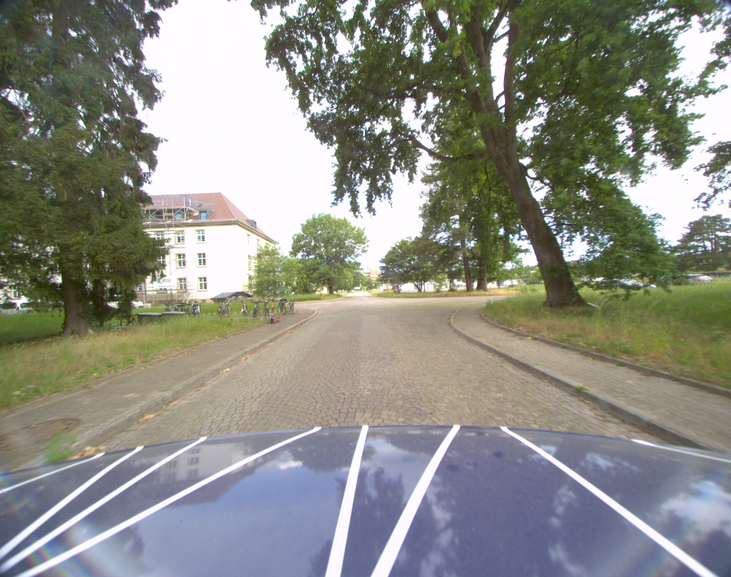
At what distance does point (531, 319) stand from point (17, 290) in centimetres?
1589

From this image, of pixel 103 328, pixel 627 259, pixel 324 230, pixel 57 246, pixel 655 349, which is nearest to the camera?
pixel 655 349

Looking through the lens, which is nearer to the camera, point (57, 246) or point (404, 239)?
point (57, 246)

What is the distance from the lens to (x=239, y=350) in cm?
812

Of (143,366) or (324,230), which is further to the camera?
(324,230)

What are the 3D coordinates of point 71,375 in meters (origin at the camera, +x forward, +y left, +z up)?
(5.22, 5.68, -1.67)

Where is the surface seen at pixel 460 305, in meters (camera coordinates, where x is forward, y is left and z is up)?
(21.68, -7.63, -1.37)

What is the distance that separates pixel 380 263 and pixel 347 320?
137ft

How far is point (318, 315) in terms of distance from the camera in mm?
18412

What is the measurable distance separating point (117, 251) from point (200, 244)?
35.5 m

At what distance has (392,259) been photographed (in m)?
52.7

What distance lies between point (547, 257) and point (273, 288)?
34541 millimetres

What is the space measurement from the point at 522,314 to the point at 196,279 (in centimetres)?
4226

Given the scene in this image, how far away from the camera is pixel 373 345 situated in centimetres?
780

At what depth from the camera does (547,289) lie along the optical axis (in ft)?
39.7

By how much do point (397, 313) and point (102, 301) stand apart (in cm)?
1425

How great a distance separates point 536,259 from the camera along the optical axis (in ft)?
40.7

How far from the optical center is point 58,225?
6531 mm

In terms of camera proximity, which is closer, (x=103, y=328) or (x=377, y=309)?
(x=103, y=328)

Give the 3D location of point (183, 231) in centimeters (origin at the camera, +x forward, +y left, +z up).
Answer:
(3922, 2633, 819)

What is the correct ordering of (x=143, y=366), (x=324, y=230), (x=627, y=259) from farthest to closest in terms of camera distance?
1. (x=324, y=230)
2. (x=627, y=259)
3. (x=143, y=366)

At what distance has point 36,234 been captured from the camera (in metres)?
6.38

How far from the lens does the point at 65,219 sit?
753 cm
